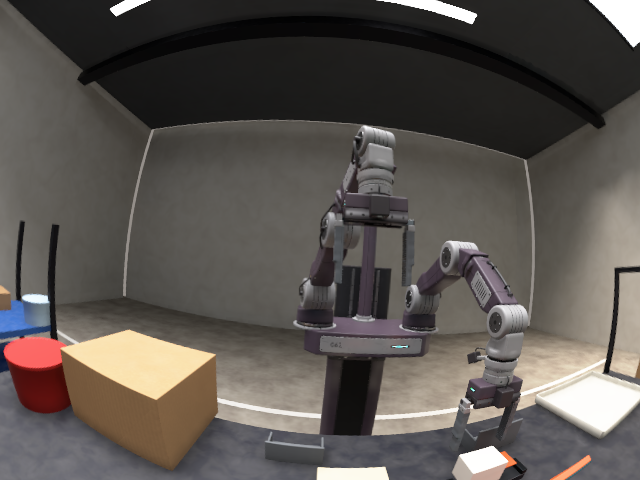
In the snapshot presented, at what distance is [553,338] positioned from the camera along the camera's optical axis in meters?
3.258

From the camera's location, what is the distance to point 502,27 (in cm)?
175.6

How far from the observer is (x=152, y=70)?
9.958ft

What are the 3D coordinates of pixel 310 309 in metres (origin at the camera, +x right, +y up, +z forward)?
(-0.032, -0.235, 0.825)

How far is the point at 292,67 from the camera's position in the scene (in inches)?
132.54

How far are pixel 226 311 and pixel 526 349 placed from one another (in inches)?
226.32

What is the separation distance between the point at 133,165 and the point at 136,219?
133.4 cm

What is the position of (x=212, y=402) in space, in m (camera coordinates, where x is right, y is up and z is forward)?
(-0.269, -0.406, 0.495)

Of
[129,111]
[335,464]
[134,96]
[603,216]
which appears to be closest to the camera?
[335,464]

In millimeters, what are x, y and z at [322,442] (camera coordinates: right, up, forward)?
(5, -438, 419)

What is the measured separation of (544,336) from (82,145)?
1010.5cm

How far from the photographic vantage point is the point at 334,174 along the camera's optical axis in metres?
4.984

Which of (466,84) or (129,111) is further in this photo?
(129,111)

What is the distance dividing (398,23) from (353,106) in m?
2.138

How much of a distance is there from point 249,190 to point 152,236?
2598 mm

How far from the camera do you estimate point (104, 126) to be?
349.7 cm

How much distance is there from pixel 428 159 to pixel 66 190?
24.343ft

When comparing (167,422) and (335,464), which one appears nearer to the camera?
(167,422)

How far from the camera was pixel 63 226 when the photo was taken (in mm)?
2869

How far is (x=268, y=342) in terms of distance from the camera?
12.038 ft

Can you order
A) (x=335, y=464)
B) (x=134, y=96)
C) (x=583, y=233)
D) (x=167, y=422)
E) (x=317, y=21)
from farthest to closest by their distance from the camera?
(x=134, y=96) → (x=583, y=233) → (x=317, y=21) → (x=335, y=464) → (x=167, y=422)

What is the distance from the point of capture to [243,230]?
16.047 feet
